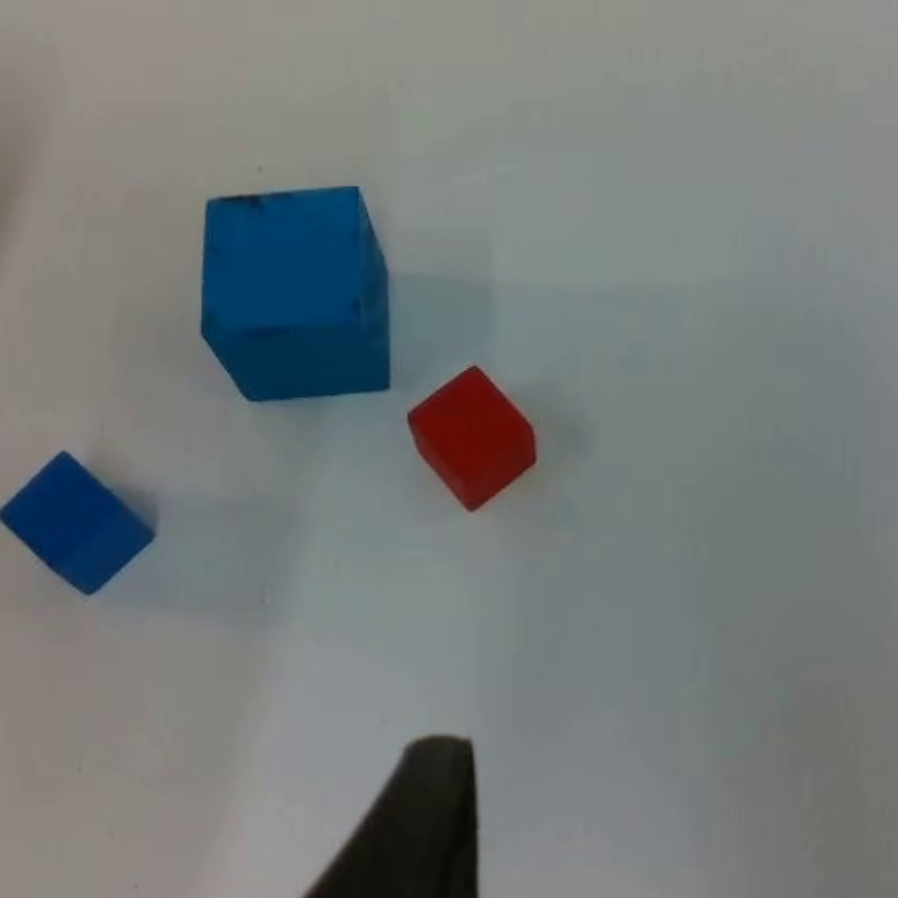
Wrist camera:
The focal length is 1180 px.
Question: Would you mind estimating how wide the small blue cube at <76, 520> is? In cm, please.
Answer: Approx. 3.8 cm

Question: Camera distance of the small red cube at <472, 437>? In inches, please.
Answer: Approx. 14.3 in

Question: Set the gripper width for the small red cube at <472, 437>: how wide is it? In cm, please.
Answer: Approx. 3.3 cm

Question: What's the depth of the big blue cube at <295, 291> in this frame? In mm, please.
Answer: Approx. 359 mm

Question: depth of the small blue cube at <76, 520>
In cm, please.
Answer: Approx. 36.4 cm

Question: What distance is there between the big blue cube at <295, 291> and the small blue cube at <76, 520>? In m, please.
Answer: Approx. 0.097 m

